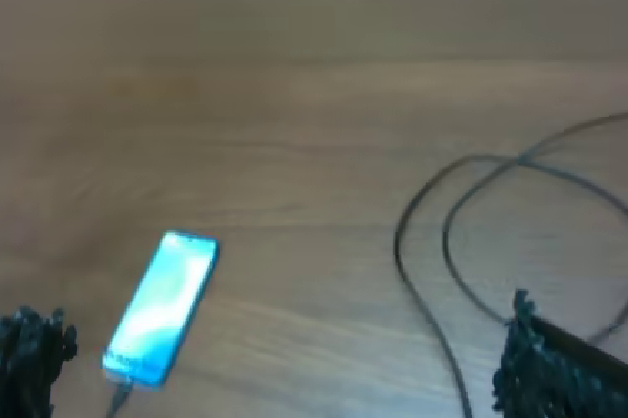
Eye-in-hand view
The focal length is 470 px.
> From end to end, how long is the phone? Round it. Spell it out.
Sixteen centimetres
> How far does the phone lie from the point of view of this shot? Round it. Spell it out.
Forty-seven centimetres
